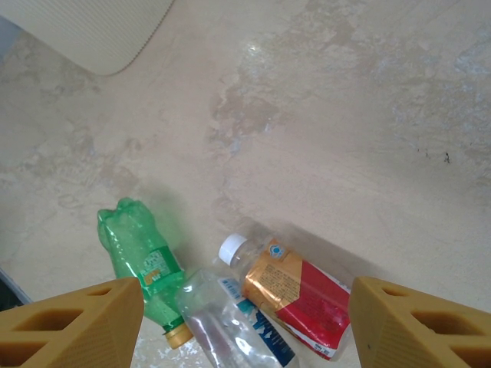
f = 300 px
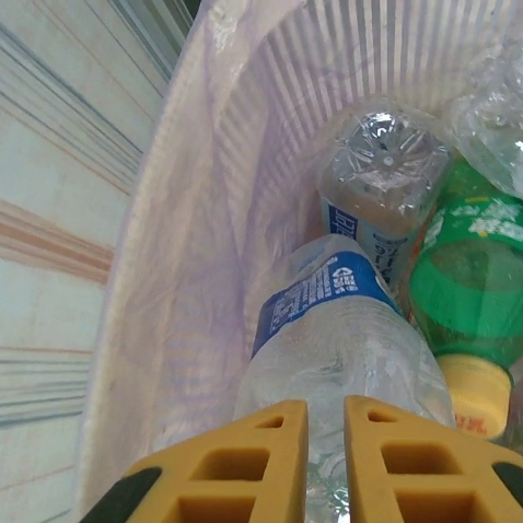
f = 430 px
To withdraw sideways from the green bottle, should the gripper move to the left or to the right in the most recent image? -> left
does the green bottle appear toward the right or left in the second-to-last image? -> left
